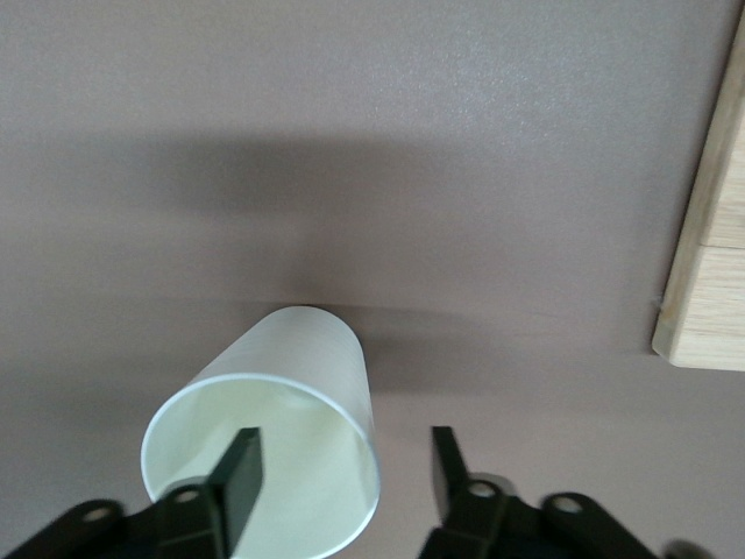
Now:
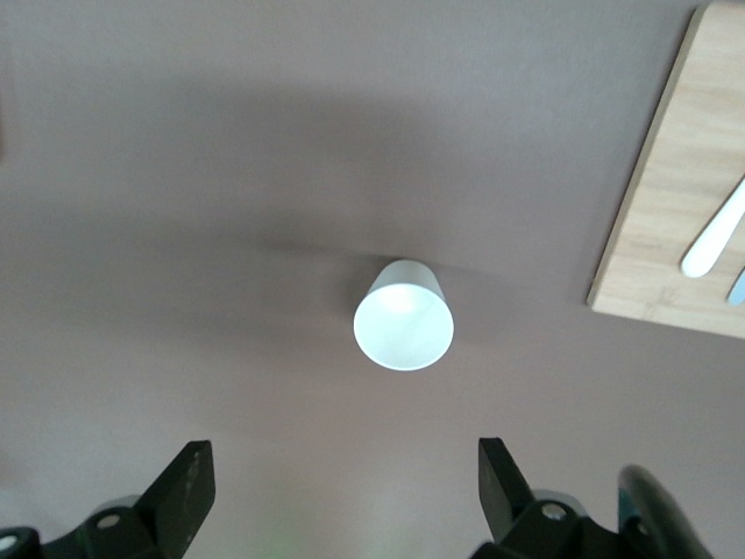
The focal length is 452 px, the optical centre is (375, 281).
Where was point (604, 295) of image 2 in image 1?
[693, 333]
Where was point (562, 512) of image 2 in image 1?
on the gripper
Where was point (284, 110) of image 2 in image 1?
out of view
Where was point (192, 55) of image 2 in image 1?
out of view
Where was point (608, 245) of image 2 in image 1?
[687, 231]
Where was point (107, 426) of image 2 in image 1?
out of view
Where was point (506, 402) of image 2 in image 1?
hidden
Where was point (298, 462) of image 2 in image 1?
out of view
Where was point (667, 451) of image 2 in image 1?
out of view
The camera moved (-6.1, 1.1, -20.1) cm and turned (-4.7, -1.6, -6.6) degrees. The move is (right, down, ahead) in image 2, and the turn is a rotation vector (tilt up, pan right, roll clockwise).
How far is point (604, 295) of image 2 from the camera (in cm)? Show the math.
In image 1: (693, 333)
Lens distortion: small
With the camera's turn undone = (693, 333) rotated by (4.7, 1.6, 6.6) degrees = (703, 334)
Shift in x = 703 - 604 = 99 px
Pixels from centre = 703 - 375 = 328 px
Depth = (focal length * move right - pixels from centre * move ahead) / shift = (452 * (-6.1) - 328 * (-20.1)) / 99 = (-2757.2 - (-6592.8)) / 99 = 3835.6 / 99 = 38.7 cm
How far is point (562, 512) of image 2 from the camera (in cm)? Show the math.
In image 1: it moves with the camera, so can't triangulate
Depth ~ 10.2 cm
